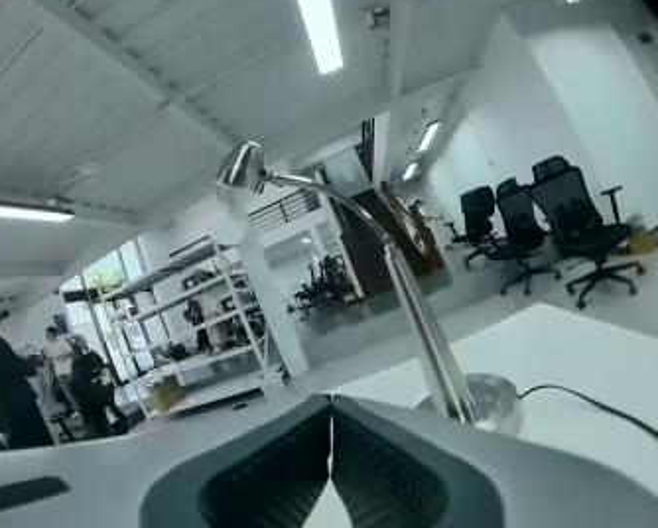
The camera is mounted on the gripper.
Input: Which is farther from the spot the photo was taken from, the point at [369, 263] or the point at [221, 20]? Answer in a sentence.
Output: Of the point at [369, 263] and the point at [221, 20], the one sitting further away is the point at [369, 263].
Input: depth from camera for the point at [227, 12]
Tell me briefly.
Output: The scene depth at the point at [227, 12] is 1.64m.
Input: As seen in the photo, which lies farther from the camera: the point at [479, 227] or the point at [71, 188]? Answer in a sentence.
Output: Comparing the point at [71, 188] and the point at [479, 227], the more distant object is the point at [479, 227].
Input: Can you tell how far the point at [530, 8] is from the camera? Answer in a sentence.
Output: The z-distance from the camera to the point at [530, 8] is 2.24m.
